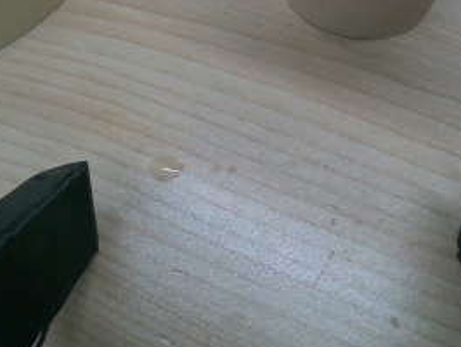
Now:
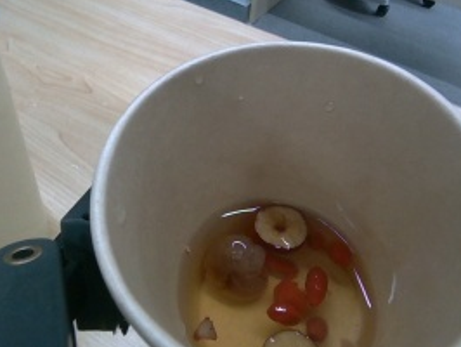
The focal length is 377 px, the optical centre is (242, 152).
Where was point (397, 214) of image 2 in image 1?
out of view
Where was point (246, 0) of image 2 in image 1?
out of view
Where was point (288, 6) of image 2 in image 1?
out of view
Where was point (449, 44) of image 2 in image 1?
out of view
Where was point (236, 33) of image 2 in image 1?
out of view
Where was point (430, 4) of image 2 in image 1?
out of view
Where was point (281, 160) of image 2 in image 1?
out of view
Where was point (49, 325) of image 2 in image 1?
on the gripper
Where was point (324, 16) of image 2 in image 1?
out of view
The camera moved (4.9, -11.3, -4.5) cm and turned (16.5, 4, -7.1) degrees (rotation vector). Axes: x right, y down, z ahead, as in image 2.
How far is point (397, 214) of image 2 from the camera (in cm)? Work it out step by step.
In image 1: out of view, so can't triangulate
Depth ~ 10.0 cm
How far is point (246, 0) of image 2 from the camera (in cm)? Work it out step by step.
In image 1: out of view, so can't triangulate
Depth ~ 157.2 cm
